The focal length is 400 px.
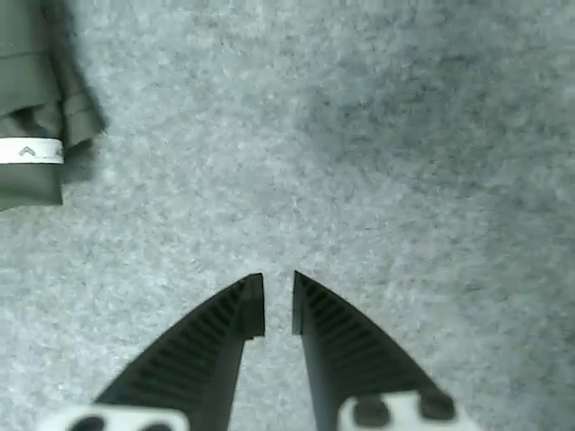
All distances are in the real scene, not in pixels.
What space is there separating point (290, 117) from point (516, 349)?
0.16 meters

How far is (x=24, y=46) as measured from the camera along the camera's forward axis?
6.00 inches

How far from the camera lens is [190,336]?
0.10 m

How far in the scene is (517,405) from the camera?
21.7 cm

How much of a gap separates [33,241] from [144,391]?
0.15m

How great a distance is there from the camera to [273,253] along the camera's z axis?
0.647 feet

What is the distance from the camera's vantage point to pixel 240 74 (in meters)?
0.17

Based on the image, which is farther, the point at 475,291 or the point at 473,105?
the point at 475,291

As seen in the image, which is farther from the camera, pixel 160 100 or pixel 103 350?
pixel 103 350

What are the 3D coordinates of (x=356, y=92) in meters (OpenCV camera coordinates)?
(0.030, -0.053, 0.174)

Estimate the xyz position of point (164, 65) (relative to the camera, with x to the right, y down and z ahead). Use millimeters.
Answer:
(-52, -64, 174)

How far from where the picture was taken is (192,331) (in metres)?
0.10

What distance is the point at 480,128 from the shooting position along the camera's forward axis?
17.6 centimetres

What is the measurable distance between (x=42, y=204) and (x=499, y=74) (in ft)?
0.64

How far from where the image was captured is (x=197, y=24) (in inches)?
6.66

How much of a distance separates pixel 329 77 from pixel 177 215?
94mm

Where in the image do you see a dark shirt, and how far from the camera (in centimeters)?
(37, 109), 16.1 centimeters

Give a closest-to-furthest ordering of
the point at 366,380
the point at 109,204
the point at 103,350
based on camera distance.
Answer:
the point at 366,380, the point at 109,204, the point at 103,350
